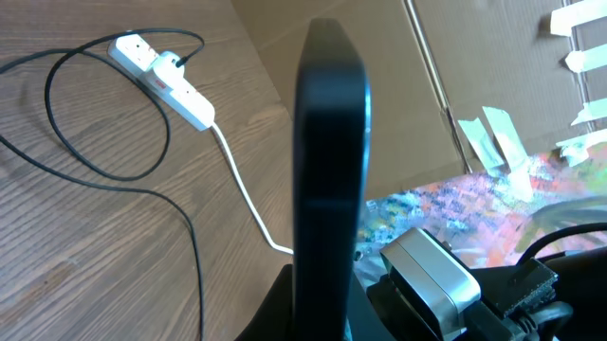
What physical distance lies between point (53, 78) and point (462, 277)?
50.6 centimetres

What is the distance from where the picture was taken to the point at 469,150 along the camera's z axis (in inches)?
36.39

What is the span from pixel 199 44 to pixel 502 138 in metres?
0.857

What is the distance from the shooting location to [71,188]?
378mm

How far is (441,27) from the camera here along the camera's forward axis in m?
0.810

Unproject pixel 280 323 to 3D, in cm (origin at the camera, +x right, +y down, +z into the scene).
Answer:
(-0.5, 3.1, 6.2)

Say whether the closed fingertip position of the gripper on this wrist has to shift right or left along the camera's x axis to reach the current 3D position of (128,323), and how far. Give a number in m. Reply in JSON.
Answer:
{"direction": "left", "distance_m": 0.221}

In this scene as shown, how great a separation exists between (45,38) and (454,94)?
900 mm

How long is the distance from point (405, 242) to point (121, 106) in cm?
48.3

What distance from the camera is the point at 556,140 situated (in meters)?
0.858

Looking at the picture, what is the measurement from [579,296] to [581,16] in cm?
88.5

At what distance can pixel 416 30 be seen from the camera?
0.827 meters

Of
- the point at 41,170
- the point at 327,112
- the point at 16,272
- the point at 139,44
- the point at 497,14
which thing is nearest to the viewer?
the point at 327,112

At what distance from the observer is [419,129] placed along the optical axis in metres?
0.933

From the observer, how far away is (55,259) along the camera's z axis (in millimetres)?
341

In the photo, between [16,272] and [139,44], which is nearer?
[16,272]

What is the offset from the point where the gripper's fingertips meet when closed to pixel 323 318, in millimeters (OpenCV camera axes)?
(5, -5, -36)

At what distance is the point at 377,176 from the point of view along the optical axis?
1032 millimetres

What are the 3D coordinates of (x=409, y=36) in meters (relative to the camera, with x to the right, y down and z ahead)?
(0.286, -0.367, 0.836)

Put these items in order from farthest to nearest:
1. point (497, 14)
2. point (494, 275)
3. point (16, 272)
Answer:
1. point (497, 14)
2. point (16, 272)
3. point (494, 275)

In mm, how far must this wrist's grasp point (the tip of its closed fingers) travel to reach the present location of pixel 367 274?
1219

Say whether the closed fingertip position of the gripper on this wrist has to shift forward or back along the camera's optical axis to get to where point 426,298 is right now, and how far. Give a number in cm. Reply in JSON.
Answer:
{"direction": "forward", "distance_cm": 3.5}

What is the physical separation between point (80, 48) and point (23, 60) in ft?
0.254

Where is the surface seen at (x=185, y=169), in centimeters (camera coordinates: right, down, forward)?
(-21.1, -0.3, 54.7)

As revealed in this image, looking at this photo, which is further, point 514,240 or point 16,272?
point 514,240

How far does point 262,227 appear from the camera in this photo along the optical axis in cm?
68.0

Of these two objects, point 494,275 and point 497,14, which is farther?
point 497,14
